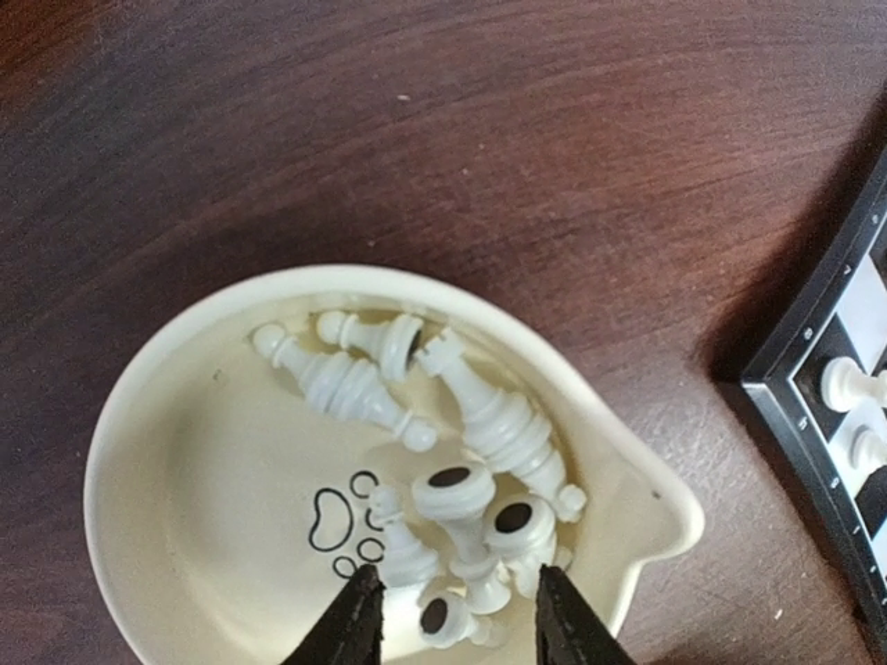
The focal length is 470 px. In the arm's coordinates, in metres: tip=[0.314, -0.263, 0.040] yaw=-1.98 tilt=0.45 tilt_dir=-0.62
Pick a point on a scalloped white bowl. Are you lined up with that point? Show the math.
Scalloped white bowl: pixel (214, 470)
Going straight down, the gripper lands at: (455, 563)
Gap right in the image ≈ -0.062 m
Gap up in the image ≈ 0.021 m
Image right, in the arm's axes = (cos(yaw), sin(yaw)) = (cos(-1.98), sin(-1.98)) = (-0.398, -0.917)
Image up, in the arm's axes = (-sin(yaw), cos(yaw)) = (0.917, -0.398)
Move = gap right · image right + gap up · image up = -0.062 · (-0.398, -0.917) + 0.021 · (0.917, -0.398) = (0.044, 0.048) m
Target = tip + move = (0.314, -0.263) + (0.044, 0.048) = (0.358, -0.215) m
Distance to move = √(0.044² + 0.048²) = 0.065 m
Lined up (within 0.02 m)? 0.065 ≥ 0.02, so no
